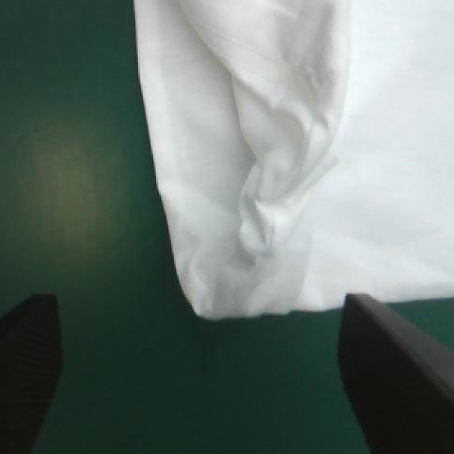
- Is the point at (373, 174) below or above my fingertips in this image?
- Above.
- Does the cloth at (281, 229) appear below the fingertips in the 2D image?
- No.
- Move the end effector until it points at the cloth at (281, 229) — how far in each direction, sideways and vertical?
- Right by 1.0 inches, up by 0.4 inches.
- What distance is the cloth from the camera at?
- 5.9 inches.
